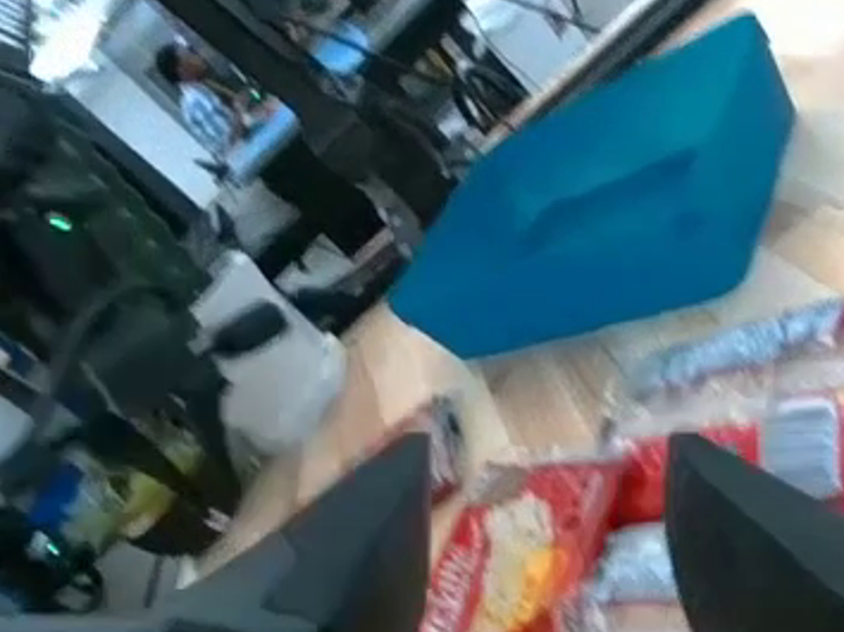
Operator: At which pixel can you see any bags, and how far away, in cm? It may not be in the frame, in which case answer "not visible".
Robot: (x=542, y=502), 35 cm
